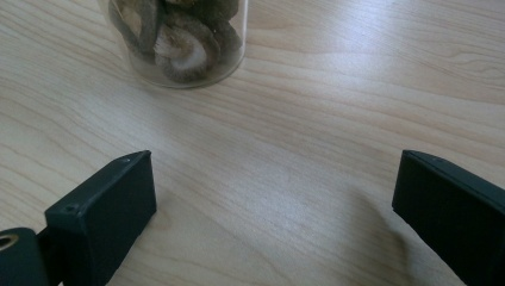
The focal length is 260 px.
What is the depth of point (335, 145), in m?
0.116
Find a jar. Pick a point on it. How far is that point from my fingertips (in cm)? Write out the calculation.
Where the fingertips would meet: at (272, 158), depth ≈ 11.2 cm
Jar: at (181, 36), depth ≈ 10.4 cm
Forward = object depth − fingertip depth = 10.4 − 11.2 = -0.8 cm
Right of the fingertips ≈ -3.7 cm
Down from the fingertips ≈ -4.9 cm
Distance = √(forward² + right² + down²) = √((-0.8)² + (-3.7)² + (-4.9)²) = 6.2 cm
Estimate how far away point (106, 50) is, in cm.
13.5
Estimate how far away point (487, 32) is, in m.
0.165
